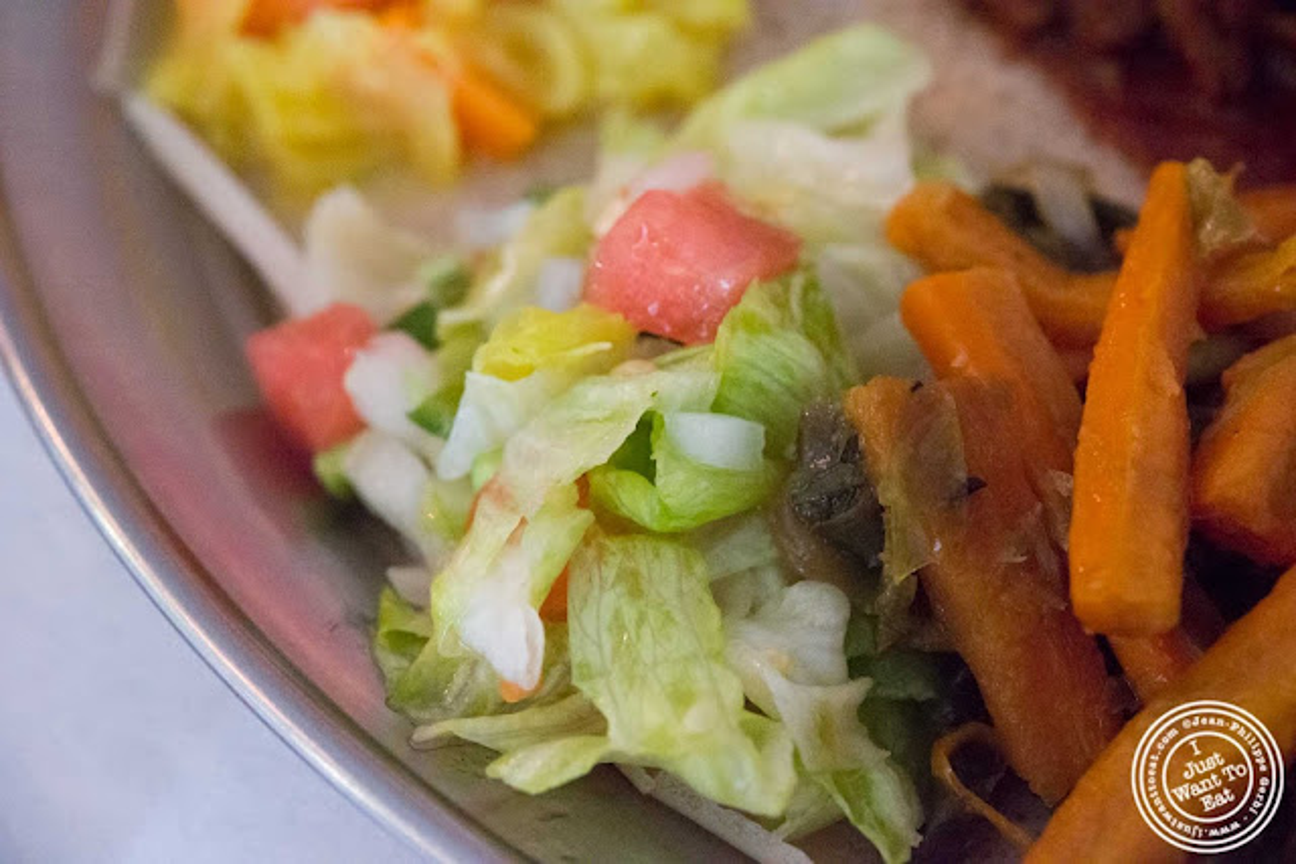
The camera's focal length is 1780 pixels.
Q: need width of the cooked carrot stick located at 1139,429
In inches, please.
A: 0.4 in
Q: How long do you think the yellow vegetable piece located at 555,342 is?
A) 1.6 in
B) 0.8 in
A: B)
Q: Along its longest axis, how long is the cooked carrot stick located at 1139,429?
A) 0.7 in
B) 2.0 in
C) 1.2 in
A: B)
Q: Set the gripper width for the diced tomato located at 685,262: how wide is it? In inches, please.
A: 0.8 in
Q: how far the shredded lettuce located at 521,502 from the cooked carrot stick located at 1139,429
A) 0.6 in
B) 1.3 in
C) 2.7 in
D) 0.3 in
A: C)
Q: Please tell me the depth of the cooked carrot stick located at 1139,429 as seen from the camera.
A) 10.7 in
B) 3.5 in
C) 5.1 in
D) 7.4 in
A: D)
